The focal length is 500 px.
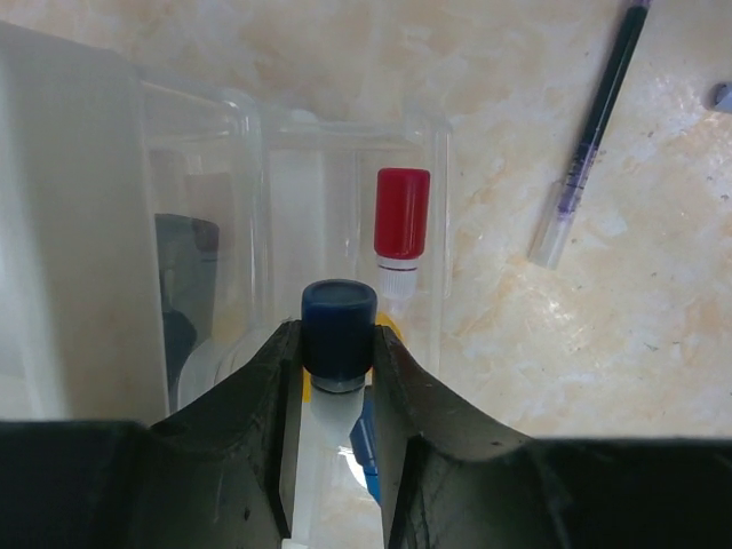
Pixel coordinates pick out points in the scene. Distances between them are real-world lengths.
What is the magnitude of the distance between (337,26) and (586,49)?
12.9 centimetres

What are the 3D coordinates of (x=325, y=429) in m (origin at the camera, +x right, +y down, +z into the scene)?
(-0.013, 0.048, 0.153)

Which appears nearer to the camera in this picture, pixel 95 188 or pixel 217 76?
pixel 95 188

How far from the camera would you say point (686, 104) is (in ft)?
0.811

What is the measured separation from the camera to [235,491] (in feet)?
0.178

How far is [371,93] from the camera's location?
0.904ft

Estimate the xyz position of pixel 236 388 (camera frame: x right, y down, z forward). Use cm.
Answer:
(-2.5, 2.2, 9.3)

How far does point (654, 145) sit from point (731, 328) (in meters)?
0.103

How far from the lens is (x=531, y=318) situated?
28.5 centimetres

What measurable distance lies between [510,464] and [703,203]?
10.63 inches

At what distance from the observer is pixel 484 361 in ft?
0.971

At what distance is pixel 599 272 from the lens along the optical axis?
0.892 ft

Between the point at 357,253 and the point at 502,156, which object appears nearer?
the point at 502,156

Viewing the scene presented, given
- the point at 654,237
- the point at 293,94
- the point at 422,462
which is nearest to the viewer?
the point at 422,462

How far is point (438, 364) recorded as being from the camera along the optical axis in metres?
0.301

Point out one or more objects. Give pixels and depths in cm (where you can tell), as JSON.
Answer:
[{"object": "red-capped marker", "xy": [402, 224], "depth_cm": 19.4}, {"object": "dark blue cap", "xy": [339, 311], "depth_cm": 13.4}, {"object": "clear pen organizer", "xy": [345, 148]}]

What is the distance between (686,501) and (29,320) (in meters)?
0.085

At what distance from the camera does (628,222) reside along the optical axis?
0.264 metres
